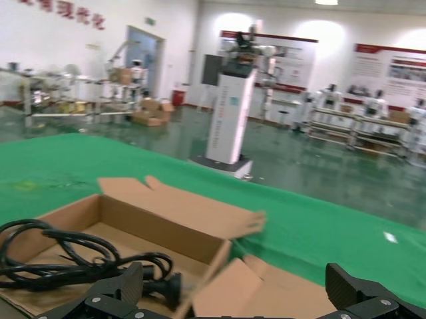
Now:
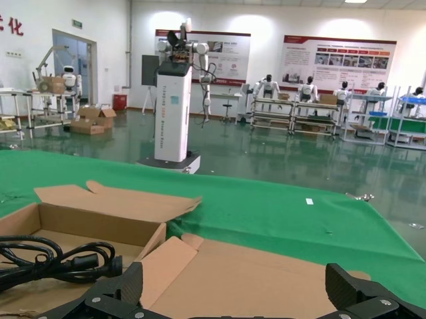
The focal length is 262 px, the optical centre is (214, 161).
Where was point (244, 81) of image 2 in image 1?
[305, 89]
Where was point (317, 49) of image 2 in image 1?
[392, 61]
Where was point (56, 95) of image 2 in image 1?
[123, 86]
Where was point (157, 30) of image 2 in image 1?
[223, 31]
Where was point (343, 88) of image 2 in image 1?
[417, 106]
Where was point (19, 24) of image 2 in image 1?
[101, 19]
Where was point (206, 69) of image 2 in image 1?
[269, 73]
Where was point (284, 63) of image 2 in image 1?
[351, 73]
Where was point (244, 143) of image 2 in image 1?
[296, 153]
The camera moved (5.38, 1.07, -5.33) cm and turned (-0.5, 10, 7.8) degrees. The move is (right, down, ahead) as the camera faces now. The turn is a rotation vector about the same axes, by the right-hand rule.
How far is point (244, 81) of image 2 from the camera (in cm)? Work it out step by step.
Same point in image 1: (305, 89)
Lens distortion: small
Corrected for the turn = (305, 89) rotated by (0.5, -10, -7.8) degrees = (246, 81)
Disparity in x = 246 - 244 = 2 px, too small to triangulate
Depth by eye ≈ 644.8 cm
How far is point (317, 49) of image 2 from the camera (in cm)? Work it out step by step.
Same point in image 1: (392, 61)
Lens distortion: small
Corrected for the turn = (392, 61) rotated by (0.5, -10, -7.8) degrees = (319, 49)
Disparity in x = 319 - 317 = 2 px, too small to triangulate
Depth by eye ≈ 603.2 cm
